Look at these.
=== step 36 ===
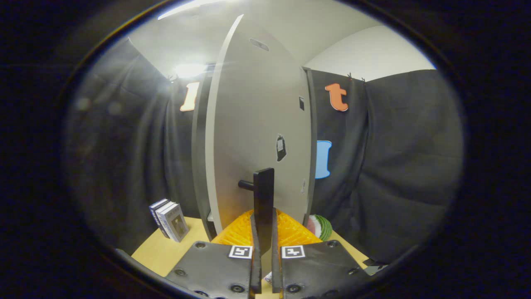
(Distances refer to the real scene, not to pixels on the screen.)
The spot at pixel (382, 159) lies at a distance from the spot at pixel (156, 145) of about 1.608m.
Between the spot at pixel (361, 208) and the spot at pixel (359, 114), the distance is 0.866m.
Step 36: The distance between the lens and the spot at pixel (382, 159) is 0.721m.
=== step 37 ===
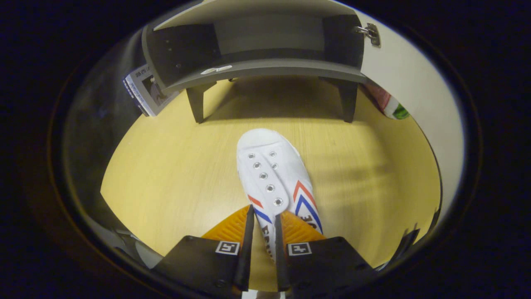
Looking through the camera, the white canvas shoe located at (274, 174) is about 0.155m away.
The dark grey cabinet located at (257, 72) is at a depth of 0.165m.
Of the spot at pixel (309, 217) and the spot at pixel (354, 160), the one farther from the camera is the spot at pixel (354, 160).
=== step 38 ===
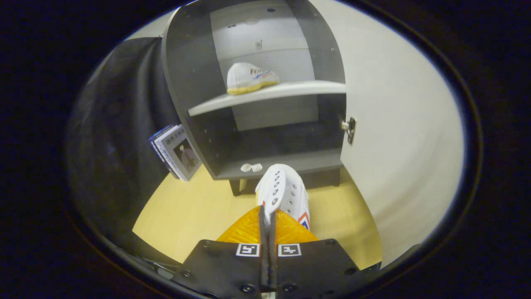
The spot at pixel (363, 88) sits 0.152m from the camera.
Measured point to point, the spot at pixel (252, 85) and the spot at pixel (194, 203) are 0.481m apart.
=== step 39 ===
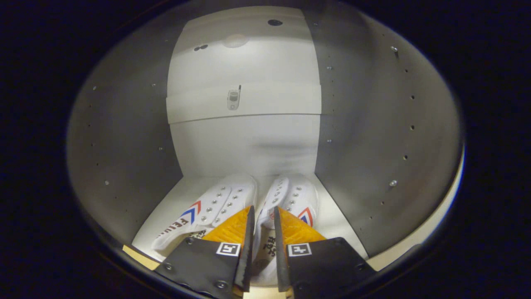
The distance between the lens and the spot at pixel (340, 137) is 0.193m.
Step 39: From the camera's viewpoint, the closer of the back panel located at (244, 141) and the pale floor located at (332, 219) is the pale floor.
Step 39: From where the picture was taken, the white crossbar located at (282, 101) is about 0.242m away.
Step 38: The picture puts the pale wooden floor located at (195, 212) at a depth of 0.393m.
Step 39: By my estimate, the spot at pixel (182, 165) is 0.283m from the camera.
